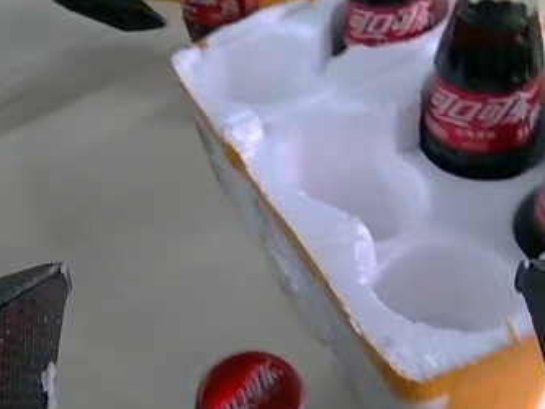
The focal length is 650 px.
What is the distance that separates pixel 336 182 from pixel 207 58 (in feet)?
0.384

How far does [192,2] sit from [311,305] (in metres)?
0.242

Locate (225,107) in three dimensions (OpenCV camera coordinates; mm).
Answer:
(-26, -52, 347)

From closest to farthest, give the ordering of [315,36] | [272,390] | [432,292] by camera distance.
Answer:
[272,390]
[432,292]
[315,36]

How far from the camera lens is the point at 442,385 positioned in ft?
0.769

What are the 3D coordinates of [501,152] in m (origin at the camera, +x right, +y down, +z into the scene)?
(0.101, -0.023, 0.303)

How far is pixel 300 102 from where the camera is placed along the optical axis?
33.9 centimetres

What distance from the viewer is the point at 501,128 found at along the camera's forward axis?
295 millimetres

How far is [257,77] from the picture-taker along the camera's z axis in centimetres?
37.4

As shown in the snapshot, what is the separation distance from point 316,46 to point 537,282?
0.967 feet

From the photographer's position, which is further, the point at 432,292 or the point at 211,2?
the point at 211,2

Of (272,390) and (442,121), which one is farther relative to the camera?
(442,121)

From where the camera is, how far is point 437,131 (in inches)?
12.38

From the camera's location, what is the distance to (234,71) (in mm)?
377

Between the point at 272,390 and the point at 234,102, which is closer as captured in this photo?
the point at 272,390

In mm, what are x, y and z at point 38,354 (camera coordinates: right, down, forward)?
(-31, 20, 82)

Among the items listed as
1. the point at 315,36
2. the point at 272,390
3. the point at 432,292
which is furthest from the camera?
the point at 315,36

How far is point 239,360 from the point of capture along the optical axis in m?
0.169

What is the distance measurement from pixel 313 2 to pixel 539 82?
0.151 m

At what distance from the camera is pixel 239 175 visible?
336 mm

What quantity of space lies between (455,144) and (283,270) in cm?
10.2

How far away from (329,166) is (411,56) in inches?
3.03

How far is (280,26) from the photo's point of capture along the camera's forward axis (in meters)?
0.384
